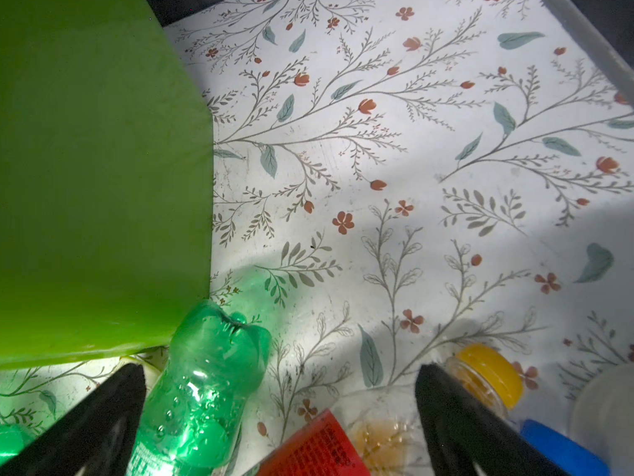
Would turning the camera left swing it away from or toward the green bottle @ 206,387?
toward

To slide the red-labelled bottle @ 315,447 toward the green bottle @ 206,387, which way do I push it, right or left, from the camera's view?
left

